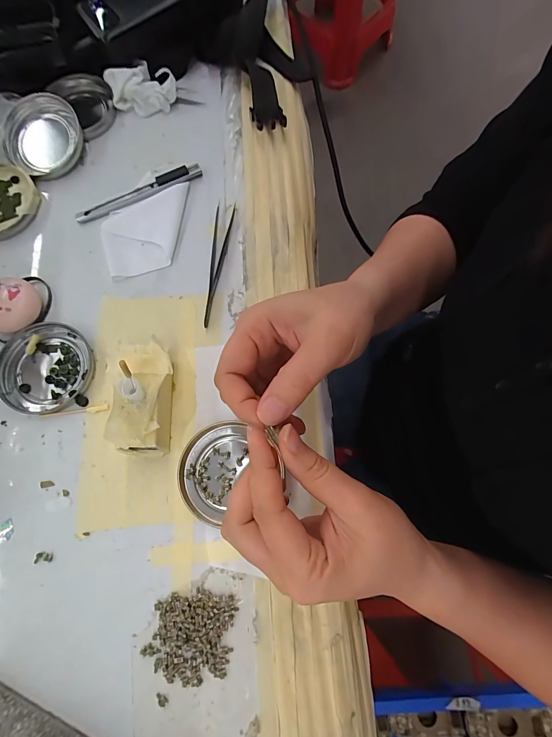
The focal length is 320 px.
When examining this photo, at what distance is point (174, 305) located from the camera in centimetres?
29.7

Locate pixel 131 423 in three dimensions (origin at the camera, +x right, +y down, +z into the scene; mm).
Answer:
(-104, 43, 223)

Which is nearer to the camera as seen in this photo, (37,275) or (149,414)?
(149,414)

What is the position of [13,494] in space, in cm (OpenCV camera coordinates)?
(-20.7, 10.2, 23.3)

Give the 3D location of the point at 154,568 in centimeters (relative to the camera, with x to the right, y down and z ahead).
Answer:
(-9.1, 15.1, 21.5)

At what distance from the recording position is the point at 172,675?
0.616 feet

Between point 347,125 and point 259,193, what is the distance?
158.4 centimetres

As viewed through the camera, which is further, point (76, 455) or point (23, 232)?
point (23, 232)

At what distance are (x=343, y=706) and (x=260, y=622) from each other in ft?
0.241

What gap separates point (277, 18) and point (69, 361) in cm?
44.3

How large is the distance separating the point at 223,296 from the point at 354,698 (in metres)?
0.320

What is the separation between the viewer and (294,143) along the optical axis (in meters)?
0.363

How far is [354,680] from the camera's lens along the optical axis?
0.628ft

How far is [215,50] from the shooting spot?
0.395 meters

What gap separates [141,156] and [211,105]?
0.306 ft

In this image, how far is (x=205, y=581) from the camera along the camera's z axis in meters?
0.212

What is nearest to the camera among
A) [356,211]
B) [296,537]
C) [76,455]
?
[296,537]

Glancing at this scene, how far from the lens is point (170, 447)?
9.80 inches

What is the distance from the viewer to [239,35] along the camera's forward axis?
392 millimetres

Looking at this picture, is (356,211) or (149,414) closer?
(149,414)

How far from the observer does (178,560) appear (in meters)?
0.217

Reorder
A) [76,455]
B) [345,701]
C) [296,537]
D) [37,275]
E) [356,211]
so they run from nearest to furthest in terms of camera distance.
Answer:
[296,537], [345,701], [76,455], [37,275], [356,211]

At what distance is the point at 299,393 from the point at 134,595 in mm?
196
